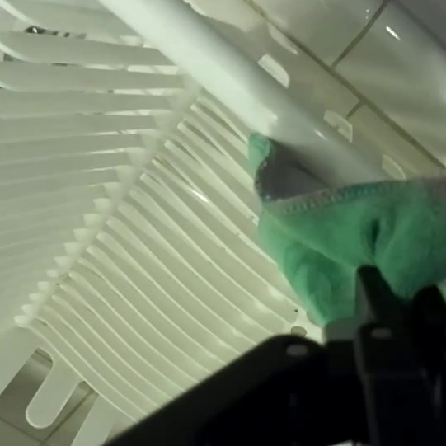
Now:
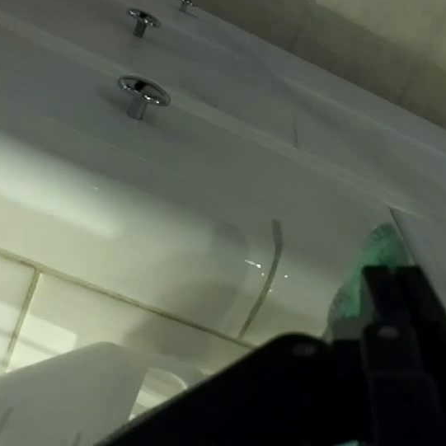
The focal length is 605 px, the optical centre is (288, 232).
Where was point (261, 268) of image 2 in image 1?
[369, 7]
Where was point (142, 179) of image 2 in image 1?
out of view
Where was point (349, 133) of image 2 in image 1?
out of view
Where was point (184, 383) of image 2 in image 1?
[288, 71]
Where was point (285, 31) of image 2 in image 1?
out of view
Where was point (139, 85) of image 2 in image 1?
out of view
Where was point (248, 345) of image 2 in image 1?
[337, 74]
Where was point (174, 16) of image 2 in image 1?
out of view
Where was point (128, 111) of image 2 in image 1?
out of view
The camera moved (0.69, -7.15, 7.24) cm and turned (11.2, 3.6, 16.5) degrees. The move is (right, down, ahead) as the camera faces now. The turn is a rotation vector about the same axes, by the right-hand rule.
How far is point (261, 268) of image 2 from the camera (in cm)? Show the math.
Same point in image 1: (369, 7)
Lens distortion: small
With the camera's turn undone = (369, 7) rotated by (-11.2, -3.6, -16.5) degrees = (281, 126)
Disparity in y = 126 - 268 = -142 px
Pixels from centre = 126 - 232 = -106 px
Depth = (focal length · move down - pixels from centre · move ahead) / disparity = (605 · (-7.15) - (-106) · 7.24) / (-142) = (-4325.75 - (-767.44)) / (-142) = -3558.31 / (-142) = 25.1 cm
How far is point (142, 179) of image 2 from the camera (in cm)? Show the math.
Same point in image 1: out of view, so can't triangulate
Depth ≈ 25.6 cm
